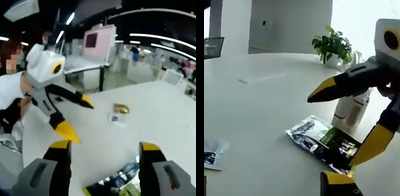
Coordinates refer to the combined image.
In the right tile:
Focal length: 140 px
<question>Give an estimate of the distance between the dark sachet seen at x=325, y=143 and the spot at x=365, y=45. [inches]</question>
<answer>99.8 in</answer>
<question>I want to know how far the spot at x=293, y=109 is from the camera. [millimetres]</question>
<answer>366 mm</answer>
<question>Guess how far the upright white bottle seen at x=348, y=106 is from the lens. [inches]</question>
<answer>11.8 in</answer>
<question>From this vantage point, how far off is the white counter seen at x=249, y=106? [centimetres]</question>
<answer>32.8 cm</answer>
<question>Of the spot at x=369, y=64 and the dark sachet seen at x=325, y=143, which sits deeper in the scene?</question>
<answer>the dark sachet seen at x=325, y=143</answer>
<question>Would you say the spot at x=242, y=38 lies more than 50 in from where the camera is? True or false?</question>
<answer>true</answer>
